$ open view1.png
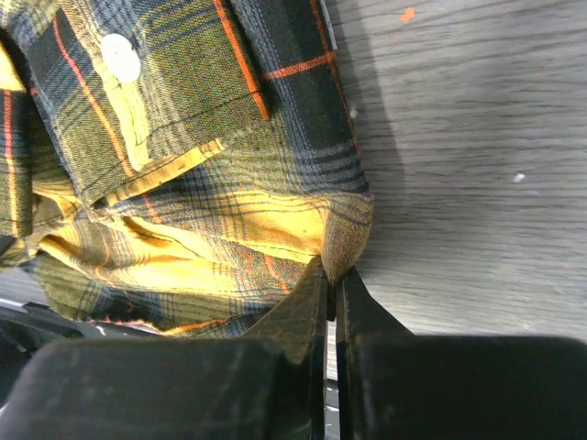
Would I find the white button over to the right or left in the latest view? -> left
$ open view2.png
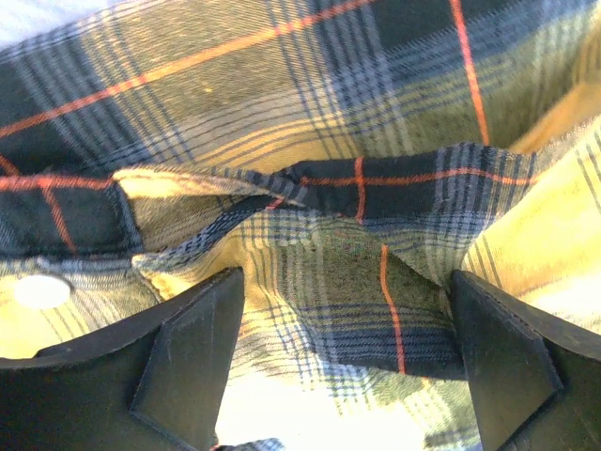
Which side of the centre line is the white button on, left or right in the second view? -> left
